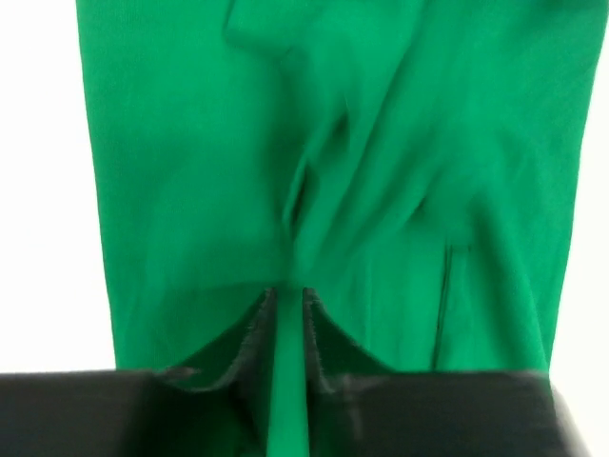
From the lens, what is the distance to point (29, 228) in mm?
129

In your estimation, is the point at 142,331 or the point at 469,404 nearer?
the point at 469,404

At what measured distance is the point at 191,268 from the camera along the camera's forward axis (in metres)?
0.144

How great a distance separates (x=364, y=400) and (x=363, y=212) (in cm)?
13.3

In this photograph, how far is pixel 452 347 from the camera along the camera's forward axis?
195 millimetres

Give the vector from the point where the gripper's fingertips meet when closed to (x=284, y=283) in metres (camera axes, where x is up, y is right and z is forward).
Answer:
(0.002, -0.003, 0.010)

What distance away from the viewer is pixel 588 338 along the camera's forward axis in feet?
0.788

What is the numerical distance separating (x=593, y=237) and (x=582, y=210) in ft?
0.070

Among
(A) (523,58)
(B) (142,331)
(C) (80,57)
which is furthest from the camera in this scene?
(A) (523,58)

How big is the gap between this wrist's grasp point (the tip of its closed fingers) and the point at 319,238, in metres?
0.027

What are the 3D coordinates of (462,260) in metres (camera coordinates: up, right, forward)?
(-0.014, 0.076, 0.185)

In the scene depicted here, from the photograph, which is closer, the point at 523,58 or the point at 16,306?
the point at 16,306

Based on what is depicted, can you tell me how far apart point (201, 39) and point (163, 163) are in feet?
0.153

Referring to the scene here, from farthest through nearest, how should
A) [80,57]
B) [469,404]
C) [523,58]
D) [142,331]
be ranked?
[523,58] → [142,331] → [80,57] → [469,404]

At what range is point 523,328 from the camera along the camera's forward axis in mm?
200

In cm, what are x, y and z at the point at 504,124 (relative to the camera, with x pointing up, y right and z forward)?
(5.1, 9.2, 17.5)

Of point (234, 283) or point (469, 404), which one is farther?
point (234, 283)

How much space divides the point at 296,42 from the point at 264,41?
0.040 feet

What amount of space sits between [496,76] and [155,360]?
19.3 cm

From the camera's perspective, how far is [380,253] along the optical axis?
0.561 ft

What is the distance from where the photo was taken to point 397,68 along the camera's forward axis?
15.3cm

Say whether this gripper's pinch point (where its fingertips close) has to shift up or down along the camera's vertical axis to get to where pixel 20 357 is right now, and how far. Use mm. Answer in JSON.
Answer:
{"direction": "down", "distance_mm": 22}

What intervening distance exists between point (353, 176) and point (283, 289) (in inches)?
2.23

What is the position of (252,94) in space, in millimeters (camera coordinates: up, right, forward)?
(53, -22, 142)

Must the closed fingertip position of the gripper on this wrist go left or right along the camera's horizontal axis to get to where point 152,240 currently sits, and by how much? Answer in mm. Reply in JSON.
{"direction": "left", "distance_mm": 51}

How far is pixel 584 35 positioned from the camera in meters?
0.177

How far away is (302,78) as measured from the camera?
143 mm
